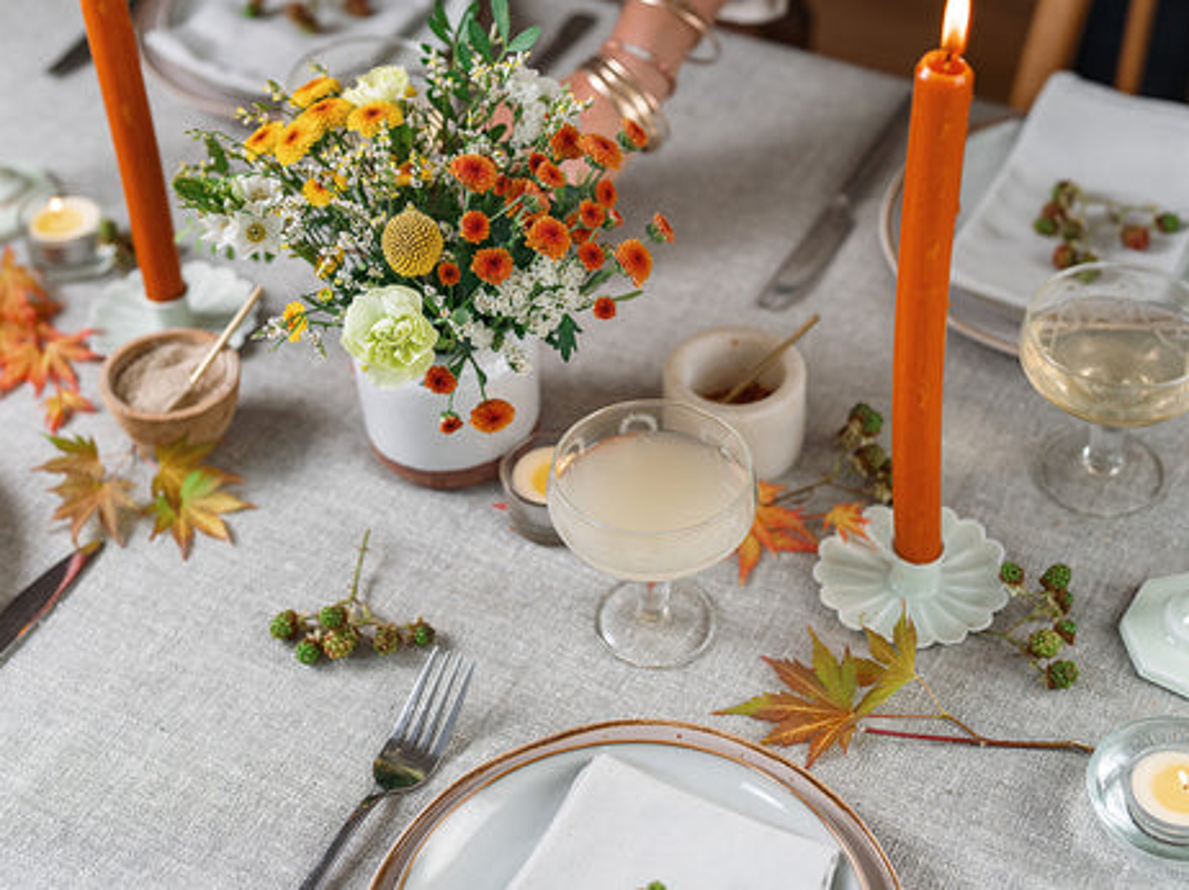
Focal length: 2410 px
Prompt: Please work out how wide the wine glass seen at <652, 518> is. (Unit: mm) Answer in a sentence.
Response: I'd estimate 100 millimeters.

